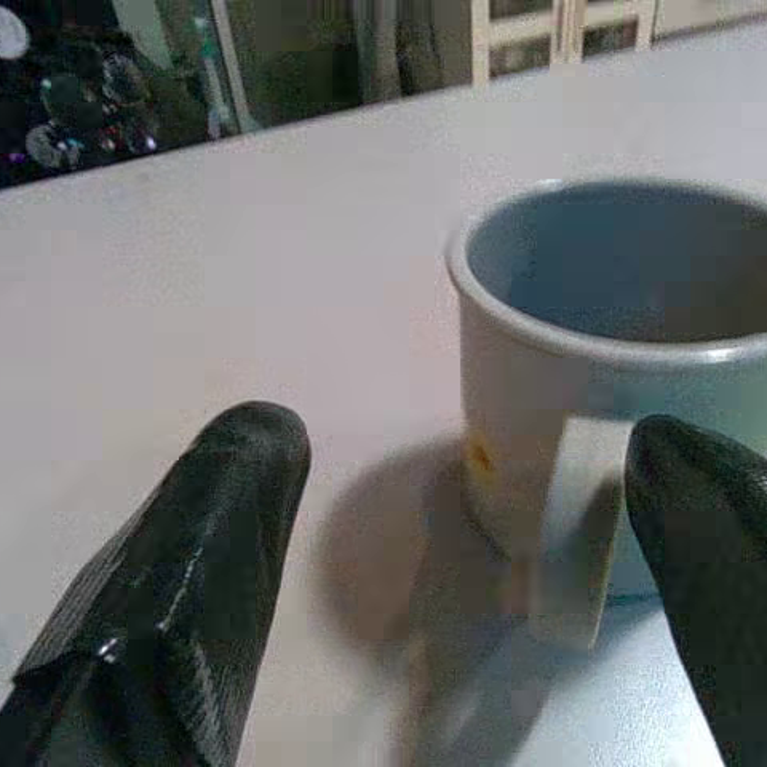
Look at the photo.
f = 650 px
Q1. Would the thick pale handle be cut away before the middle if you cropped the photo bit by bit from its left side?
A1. no

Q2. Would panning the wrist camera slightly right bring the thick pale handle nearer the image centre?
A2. yes

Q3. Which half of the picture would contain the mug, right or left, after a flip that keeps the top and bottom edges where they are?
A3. left

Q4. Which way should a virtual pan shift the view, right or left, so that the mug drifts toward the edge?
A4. left

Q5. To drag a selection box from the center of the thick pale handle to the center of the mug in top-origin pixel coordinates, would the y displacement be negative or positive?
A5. negative

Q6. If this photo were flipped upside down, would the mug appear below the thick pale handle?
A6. yes

